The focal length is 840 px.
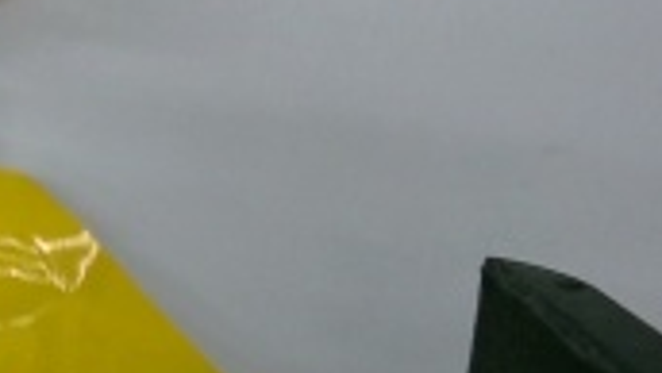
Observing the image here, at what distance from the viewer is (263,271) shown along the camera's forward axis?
0.18 meters

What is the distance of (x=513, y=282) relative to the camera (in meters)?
0.10

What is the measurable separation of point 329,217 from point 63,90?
0.07 metres

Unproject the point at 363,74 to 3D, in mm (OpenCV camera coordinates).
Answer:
(7, -27, 215)

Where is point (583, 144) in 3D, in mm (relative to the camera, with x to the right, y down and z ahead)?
(55, -9, 207)

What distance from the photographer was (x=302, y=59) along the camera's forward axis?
8.51 inches

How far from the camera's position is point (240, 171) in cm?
19.2

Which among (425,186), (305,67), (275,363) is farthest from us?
(305,67)

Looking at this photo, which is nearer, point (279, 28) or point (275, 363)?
point (275, 363)

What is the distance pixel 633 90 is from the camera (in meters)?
0.22

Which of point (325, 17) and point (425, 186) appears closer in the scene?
point (425, 186)

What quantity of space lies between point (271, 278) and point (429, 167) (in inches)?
1.85

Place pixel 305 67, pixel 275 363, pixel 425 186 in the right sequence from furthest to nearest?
pixel 305 67, pixel 425 186, pixel 275 363

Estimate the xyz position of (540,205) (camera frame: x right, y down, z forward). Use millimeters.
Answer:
(44, 5, 195)

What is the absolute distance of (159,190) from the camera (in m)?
0.19

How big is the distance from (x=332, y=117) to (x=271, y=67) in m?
0.02

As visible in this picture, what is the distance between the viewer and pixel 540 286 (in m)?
0.10

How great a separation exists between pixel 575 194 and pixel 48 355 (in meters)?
0.12

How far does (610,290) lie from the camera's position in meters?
0.18

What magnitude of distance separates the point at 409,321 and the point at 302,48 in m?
0.08

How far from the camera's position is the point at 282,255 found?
0.588ft
